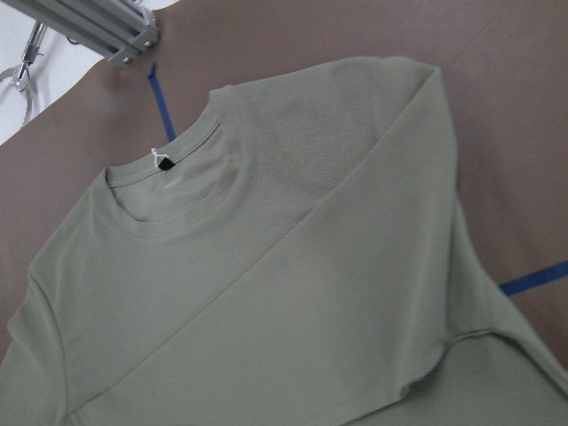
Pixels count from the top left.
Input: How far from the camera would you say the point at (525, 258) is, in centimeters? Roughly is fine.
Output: 30 centimeters.
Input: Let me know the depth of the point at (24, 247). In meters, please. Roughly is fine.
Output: 0.53 meters.
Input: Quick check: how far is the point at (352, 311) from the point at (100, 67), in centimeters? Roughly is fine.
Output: 41 centimeters.
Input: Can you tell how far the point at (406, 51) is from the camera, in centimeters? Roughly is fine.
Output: 35 centimeters.
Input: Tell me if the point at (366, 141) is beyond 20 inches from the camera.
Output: No.
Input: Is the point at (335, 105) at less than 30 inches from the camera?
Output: Yes.
